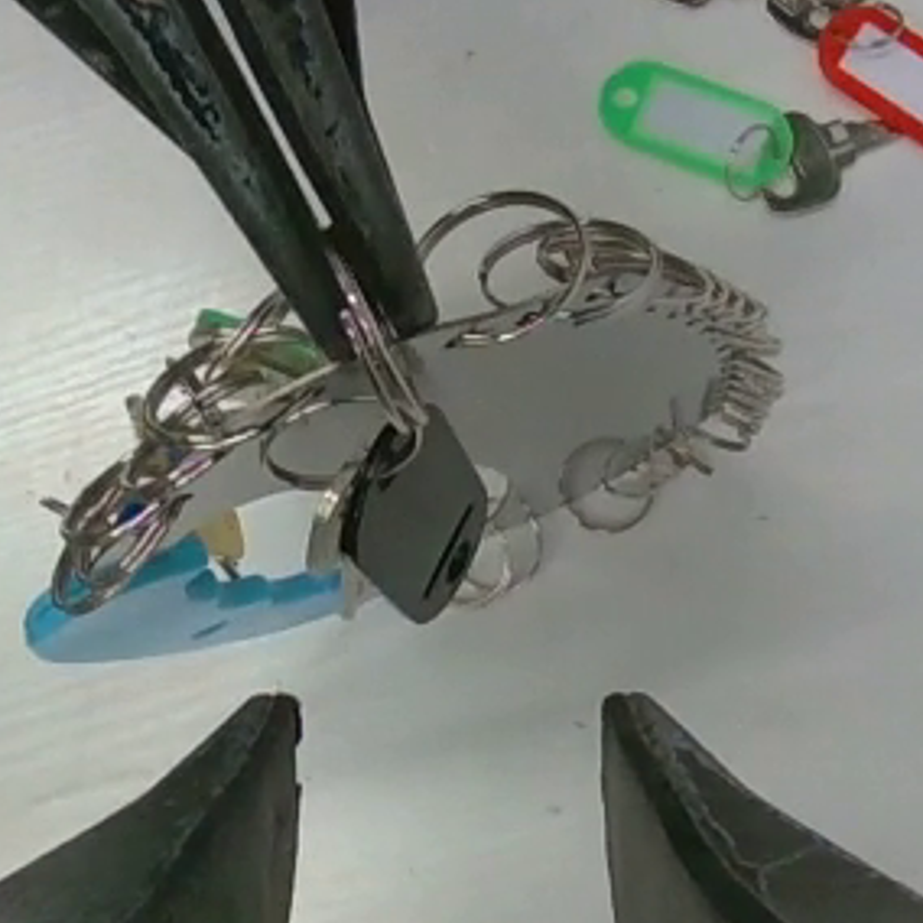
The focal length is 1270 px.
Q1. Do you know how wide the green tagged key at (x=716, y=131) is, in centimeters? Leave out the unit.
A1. 2.3

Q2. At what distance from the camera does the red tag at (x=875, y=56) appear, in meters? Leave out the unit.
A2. 0.307

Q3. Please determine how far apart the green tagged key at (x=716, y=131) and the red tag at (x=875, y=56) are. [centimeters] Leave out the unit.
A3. 4.3

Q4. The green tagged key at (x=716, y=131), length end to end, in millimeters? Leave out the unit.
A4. 48

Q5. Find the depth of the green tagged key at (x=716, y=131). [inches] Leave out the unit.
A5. 12.1

